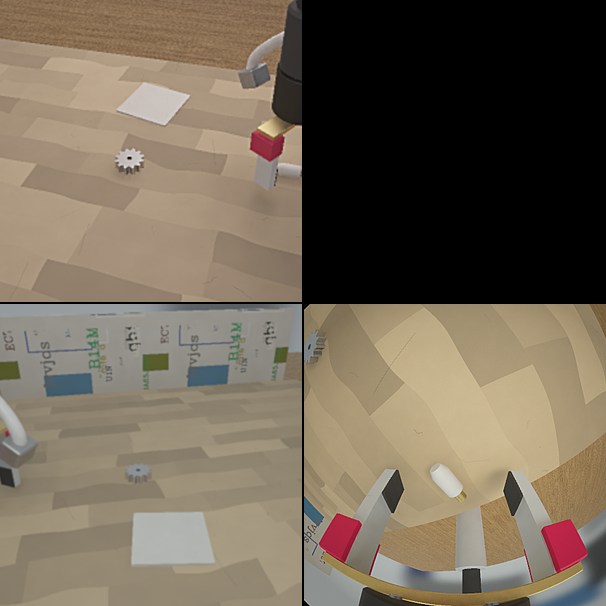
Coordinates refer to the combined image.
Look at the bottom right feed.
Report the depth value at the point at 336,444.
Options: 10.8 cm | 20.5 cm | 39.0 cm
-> 10.8 cm
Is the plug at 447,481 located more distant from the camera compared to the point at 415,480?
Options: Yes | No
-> No
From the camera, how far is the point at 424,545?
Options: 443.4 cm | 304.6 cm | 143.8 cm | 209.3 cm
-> 209.3 cm
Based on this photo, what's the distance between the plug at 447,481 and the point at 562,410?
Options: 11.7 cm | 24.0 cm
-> 11.7 cm
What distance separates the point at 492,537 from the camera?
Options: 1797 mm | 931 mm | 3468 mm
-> 1797 mm
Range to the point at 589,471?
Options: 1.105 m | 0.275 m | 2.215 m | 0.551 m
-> 1.105 m
